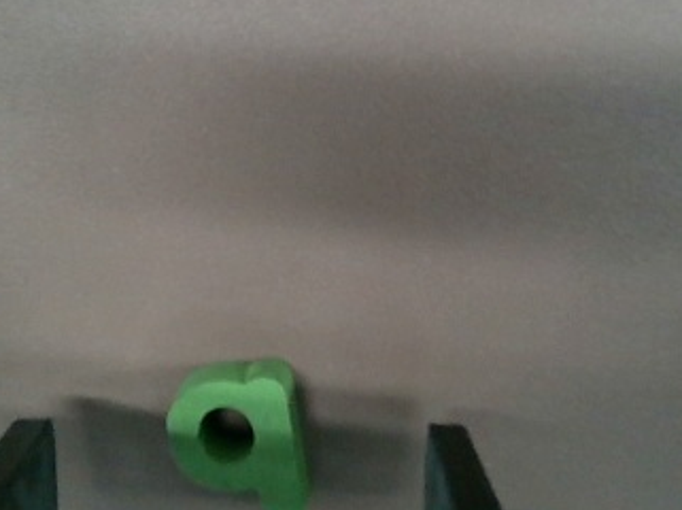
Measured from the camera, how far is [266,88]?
0.466 feet

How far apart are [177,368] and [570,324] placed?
75 millimetres

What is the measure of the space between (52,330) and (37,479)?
2.8cm

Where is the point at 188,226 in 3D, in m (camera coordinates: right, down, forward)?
(-0.028, -0.005, 0.151)

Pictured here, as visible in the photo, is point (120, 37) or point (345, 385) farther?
point (345, 385)

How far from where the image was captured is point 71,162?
0.482 feet

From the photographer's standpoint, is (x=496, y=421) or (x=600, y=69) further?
(x=496, y=421)

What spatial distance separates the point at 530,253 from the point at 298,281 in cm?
4.3

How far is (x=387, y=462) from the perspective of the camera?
0.551 feet

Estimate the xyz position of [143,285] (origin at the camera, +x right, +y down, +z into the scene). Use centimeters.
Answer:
(-3.7, 0.6, 15.5)

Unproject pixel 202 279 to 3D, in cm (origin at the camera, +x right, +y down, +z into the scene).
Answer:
(-2.6, 0.4, 15.5)

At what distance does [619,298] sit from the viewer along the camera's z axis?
0.15m

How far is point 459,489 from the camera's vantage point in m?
0.13

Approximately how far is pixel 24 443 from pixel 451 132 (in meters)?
0.09

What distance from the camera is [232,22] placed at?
0.14m

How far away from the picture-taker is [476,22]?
5.42 inches

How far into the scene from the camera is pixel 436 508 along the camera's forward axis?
145mm

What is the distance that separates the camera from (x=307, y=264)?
154mm

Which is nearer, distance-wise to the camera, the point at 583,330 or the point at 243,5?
the point at 243,5

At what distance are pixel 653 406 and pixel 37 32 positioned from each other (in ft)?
0.44

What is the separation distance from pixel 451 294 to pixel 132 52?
73 mm
